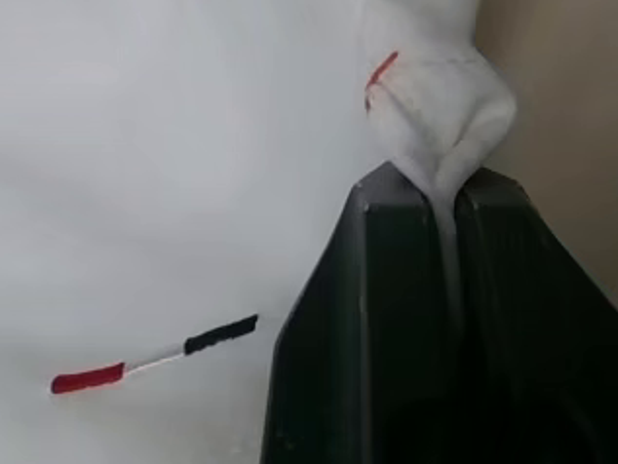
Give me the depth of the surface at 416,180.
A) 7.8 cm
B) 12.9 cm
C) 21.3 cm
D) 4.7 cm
A
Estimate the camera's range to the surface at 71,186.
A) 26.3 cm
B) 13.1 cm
B
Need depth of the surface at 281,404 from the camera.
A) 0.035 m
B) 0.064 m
B
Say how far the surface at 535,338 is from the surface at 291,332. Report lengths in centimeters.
2.1 cm.
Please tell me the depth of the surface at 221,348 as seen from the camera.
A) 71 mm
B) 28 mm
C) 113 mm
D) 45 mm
C
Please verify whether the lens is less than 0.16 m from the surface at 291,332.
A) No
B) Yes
B
